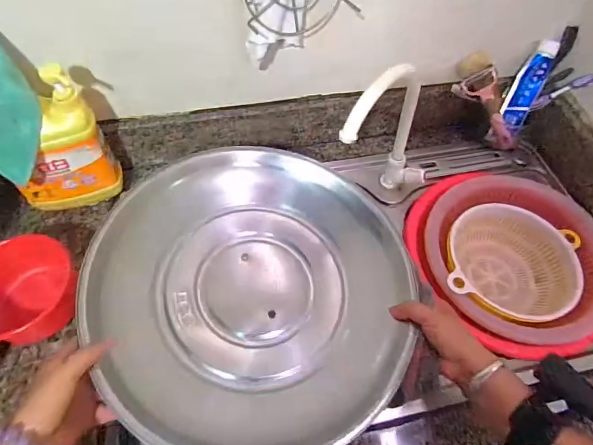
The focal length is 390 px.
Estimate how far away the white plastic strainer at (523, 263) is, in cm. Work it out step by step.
Edges: (446, 276), (583, 276)
True size ~ 23.1 cm
Size in pixels = 583 - 446 = 137 px
Depth = focal length * true size / size in pixels = 390 * 23.1 / 137 = 65.8 cm
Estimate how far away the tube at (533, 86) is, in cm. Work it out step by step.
Edges: (556, 40), (508, 130)
True size ~ 18.6 cm
Size in pixels = sqrt((556 - 508)**2 + (130 - 40)**2) = 102 px
Depth = focal length * true size / size in pixels = 390 * 18.6 / 102 = 71.1 cm
